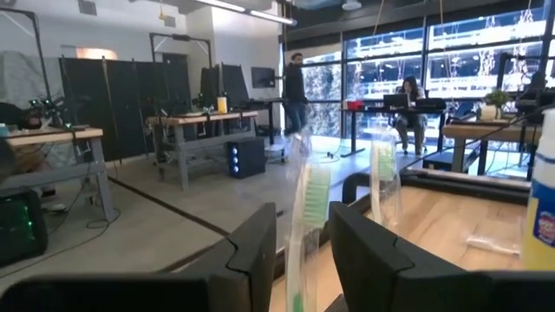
how much further does the gripper need to advance to be level with the toothbrush at (315,177) 0.028 metres
how far left or right do the fingers have to go to be in line with the toothbrush at (315,177) right: 0.007 metres
